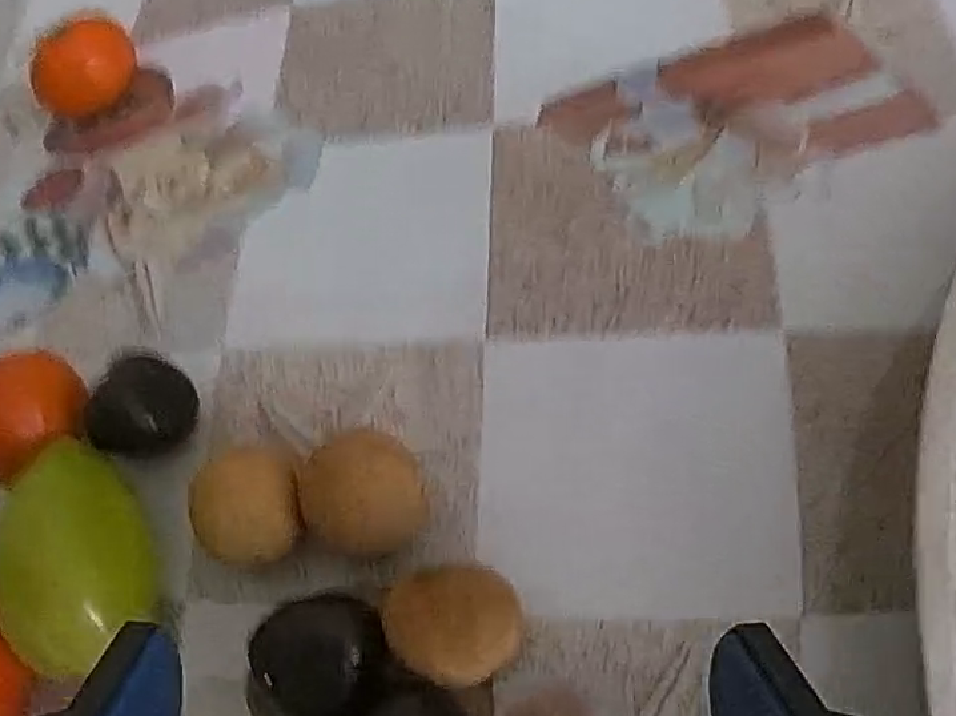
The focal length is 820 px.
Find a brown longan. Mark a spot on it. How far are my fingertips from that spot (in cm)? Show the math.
Where the fingertips would meet: at (445, 643), depth ≈ 12.9 cm
Brown longan: at (450, 623), depth ≈ 14.4 cm
Forward = object depth - fingertip depth = 14.4 - 12.9 = 1.5 cm
Right of the fingertips ≈ 0.1 cm
Down from the fingertips ≈ 0.0 cm
Total distance = √(forward² + right² + down²) = √(1.5² + 0.1² + 0.0²) = 1.5 cm
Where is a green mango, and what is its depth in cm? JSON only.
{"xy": [69, 554], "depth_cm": 15.4}
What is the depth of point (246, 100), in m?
0.23
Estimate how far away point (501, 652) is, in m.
0.14
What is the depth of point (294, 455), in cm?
18.6
